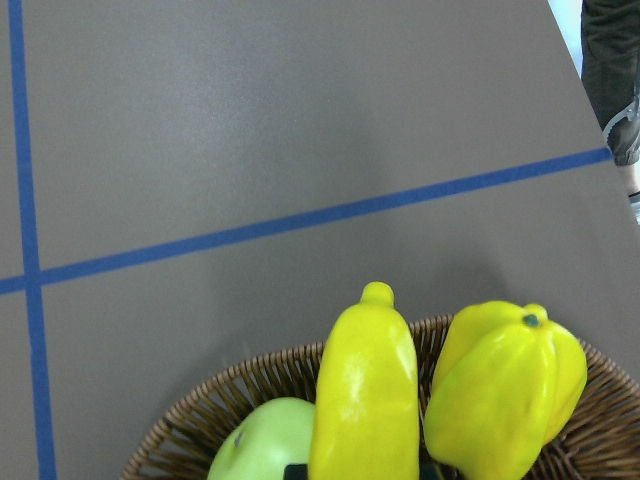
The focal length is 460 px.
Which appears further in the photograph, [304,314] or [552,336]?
[304,314]

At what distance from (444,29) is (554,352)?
0.838 ft

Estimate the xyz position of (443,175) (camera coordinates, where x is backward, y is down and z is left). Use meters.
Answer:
(-0.319, -0.043, -0.085)

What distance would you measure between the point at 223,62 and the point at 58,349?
22.5 centimetres

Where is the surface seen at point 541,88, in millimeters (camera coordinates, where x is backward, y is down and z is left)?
(-336, -110, -162)

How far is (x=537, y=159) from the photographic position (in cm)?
32.2

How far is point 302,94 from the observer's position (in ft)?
1.091

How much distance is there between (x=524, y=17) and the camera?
0.351 m

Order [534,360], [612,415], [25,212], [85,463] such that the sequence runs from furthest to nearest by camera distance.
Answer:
[25,212] → [85,463] → [612,415] → [534,360]

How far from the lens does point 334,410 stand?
12.4 centimetres

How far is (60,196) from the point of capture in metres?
0.312

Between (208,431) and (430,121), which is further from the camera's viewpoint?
(430,121)

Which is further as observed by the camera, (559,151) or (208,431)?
(559,151)

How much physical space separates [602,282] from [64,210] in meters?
0.360

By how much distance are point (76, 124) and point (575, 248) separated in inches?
13.92

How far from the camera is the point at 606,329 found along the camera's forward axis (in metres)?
0.294

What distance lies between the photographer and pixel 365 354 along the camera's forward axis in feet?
0.424

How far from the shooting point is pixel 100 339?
0.290 meters

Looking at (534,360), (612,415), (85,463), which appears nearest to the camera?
(534,360)

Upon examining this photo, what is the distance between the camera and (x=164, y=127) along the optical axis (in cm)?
32.5

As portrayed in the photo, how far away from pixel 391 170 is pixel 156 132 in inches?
6.56

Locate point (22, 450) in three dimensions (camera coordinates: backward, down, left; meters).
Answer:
(-0.274, 0.127, 0.178)

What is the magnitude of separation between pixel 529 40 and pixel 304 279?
0.247 meters
